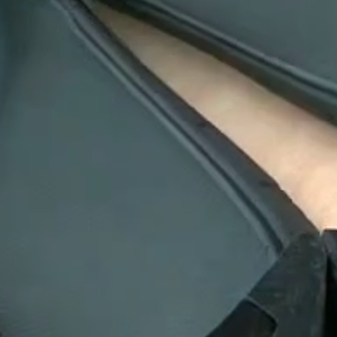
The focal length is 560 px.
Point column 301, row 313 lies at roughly 0.069 m from the camera.
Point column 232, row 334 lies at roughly 0.065 m from the camera.
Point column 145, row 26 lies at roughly 0.384 m from the camera.
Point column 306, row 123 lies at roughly 0.314 m from the camera.
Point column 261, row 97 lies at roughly 0.332 m from the camera.
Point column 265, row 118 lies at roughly 0.327 m from the camera.
